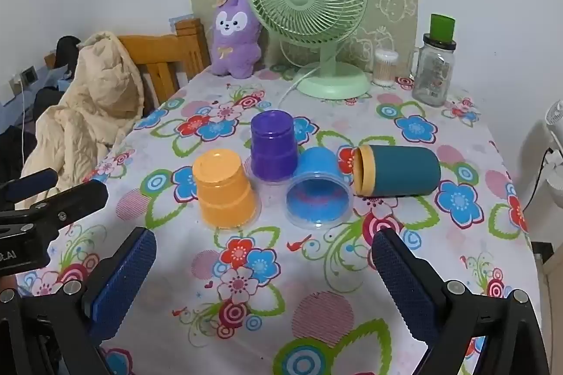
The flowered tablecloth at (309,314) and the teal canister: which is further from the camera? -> the teal canister
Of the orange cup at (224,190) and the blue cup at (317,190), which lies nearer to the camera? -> the orange cup
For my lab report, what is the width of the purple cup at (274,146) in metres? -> ~0.058 metres
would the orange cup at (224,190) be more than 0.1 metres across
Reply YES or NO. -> NO
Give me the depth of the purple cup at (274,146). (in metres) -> ~0.324 metres
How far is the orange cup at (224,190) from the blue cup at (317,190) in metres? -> ~0.116 metres
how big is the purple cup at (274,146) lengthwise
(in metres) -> ~0.094 metres
